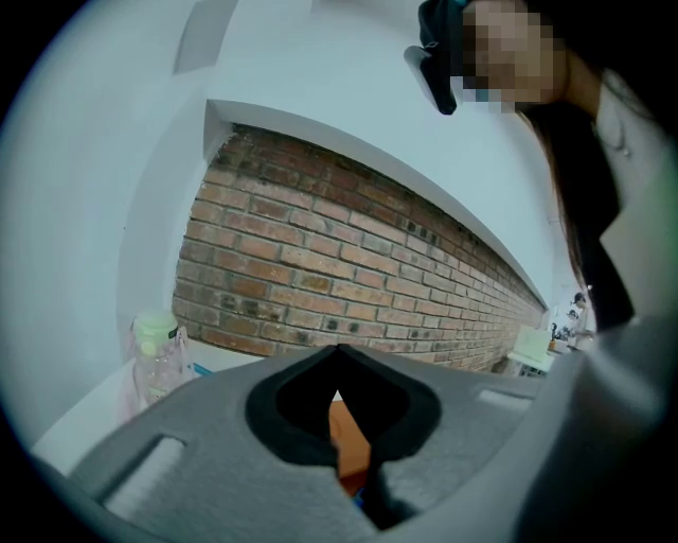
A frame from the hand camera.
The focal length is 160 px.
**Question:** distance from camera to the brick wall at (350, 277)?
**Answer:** Approximately 51.9 cm.

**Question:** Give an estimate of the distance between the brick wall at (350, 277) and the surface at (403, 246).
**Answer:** The distance is about 24.4 cm.

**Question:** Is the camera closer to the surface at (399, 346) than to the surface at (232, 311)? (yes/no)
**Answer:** No.

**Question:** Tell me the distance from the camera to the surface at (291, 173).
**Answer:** It's roughly 44.5 cm from the lens.

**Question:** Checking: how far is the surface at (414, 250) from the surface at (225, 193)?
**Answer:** Somewhere around 68.7 cm.

